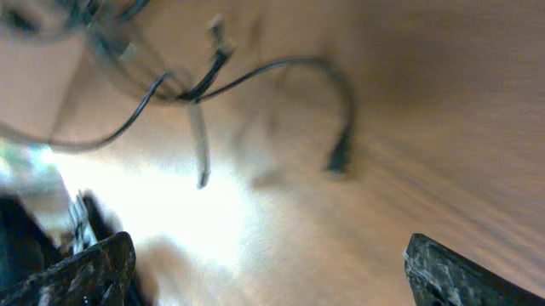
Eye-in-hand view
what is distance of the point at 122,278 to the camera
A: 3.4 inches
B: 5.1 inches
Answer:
A: 3.4 inches
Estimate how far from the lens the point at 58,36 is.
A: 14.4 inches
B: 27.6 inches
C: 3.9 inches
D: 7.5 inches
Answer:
B: 27.6 inches
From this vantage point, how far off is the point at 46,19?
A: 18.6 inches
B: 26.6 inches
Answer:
B: 26.6 inches
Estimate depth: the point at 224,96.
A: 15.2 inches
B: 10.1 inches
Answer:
A: 15.2 inches
